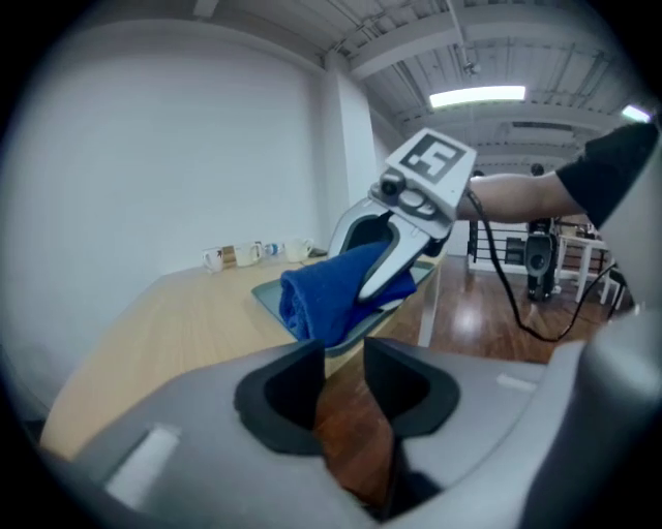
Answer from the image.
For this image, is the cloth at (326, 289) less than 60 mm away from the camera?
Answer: no
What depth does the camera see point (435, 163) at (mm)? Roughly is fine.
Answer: roughly 120 mm
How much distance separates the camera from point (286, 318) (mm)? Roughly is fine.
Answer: roughly 142 mm
